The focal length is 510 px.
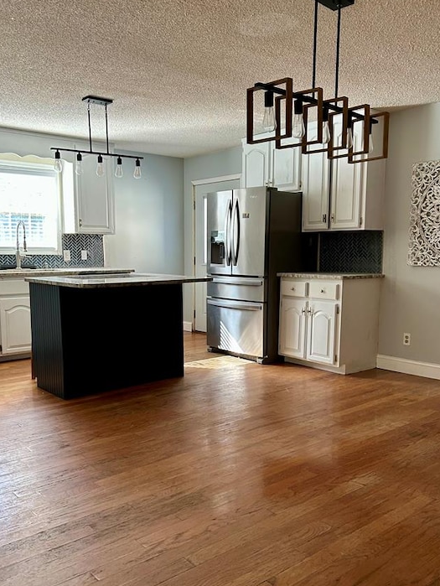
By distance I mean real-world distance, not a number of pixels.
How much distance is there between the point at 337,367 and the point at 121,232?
338 cm

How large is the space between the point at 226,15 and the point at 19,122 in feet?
10.6

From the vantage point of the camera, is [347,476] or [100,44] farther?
[100,44]

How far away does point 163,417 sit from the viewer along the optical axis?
3480 mm

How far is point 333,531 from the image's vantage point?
206cm

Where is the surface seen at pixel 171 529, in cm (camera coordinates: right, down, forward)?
(-20, 97, 206)

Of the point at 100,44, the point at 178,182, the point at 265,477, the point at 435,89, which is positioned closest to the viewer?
the point at 265,477

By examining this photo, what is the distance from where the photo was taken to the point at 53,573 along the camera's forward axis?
178cm

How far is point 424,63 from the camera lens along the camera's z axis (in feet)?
11.3

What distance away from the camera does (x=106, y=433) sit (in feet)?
10.4

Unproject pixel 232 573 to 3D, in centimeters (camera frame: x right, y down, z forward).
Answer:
(4, 99, 178)

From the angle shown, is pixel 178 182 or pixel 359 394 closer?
pixel 359 394

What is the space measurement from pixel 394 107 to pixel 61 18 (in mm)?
2957

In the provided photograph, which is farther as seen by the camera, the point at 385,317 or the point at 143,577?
the point at 385,317

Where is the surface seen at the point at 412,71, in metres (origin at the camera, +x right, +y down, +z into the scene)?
(1.33, -1.53, 3.62)

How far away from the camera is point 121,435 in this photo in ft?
10.3

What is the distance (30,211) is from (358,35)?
413cm

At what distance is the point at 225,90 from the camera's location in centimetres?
407

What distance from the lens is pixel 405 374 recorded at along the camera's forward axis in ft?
15.4

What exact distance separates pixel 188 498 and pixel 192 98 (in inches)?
127

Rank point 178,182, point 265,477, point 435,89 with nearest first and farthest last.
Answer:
point 265,477 < point 435,89 < point 178,182

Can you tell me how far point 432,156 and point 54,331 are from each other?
3.48 metres

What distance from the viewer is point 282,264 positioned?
5.15m
